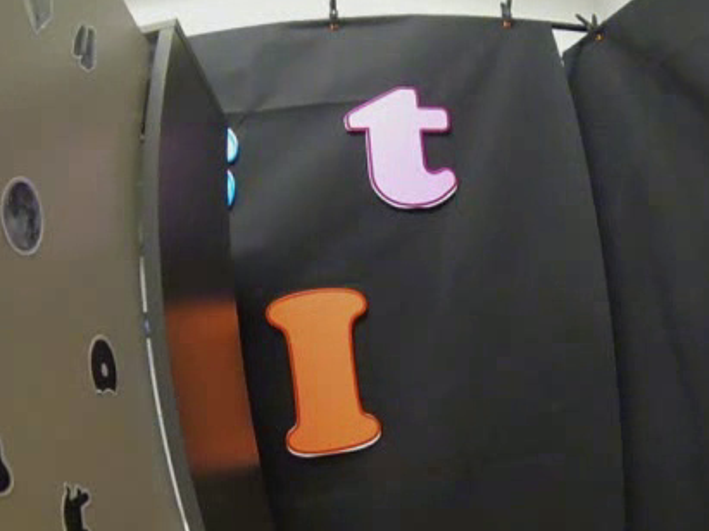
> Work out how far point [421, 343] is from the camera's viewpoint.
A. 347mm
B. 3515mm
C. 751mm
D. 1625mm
C. 751mm
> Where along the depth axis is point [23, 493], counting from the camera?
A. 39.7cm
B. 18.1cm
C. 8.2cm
B. 18.1cm
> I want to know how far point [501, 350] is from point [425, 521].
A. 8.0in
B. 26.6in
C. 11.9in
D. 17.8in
C. 11.9in
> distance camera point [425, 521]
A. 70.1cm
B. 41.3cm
A. 70.1cm
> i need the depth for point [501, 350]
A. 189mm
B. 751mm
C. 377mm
B. 751mm
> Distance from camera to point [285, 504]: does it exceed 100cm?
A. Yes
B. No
B. No
